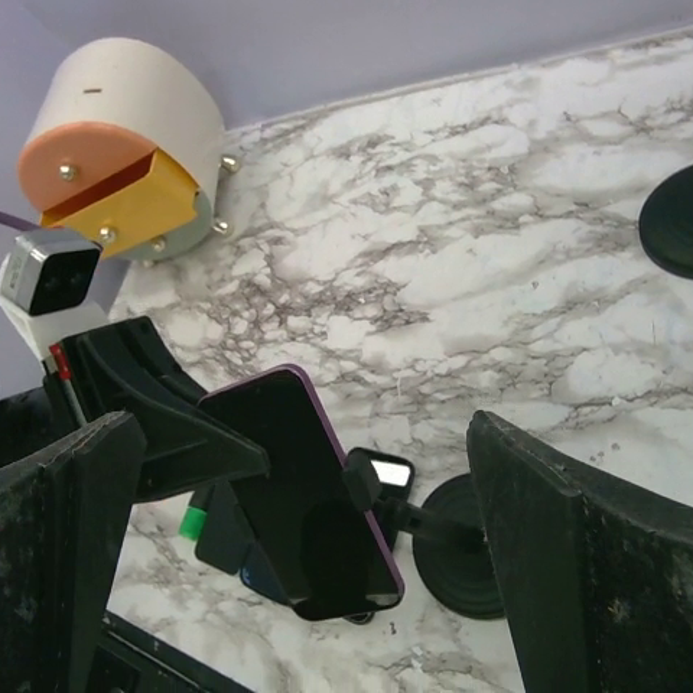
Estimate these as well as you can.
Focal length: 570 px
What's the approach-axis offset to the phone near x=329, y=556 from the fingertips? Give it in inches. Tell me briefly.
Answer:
About 1.3 inches.
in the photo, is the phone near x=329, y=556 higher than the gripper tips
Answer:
No.
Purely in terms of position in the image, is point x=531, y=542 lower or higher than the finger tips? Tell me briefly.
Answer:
Point x=531, y=542 is lower in the image.
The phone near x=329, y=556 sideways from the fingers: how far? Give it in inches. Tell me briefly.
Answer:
0.4 inches to the right.
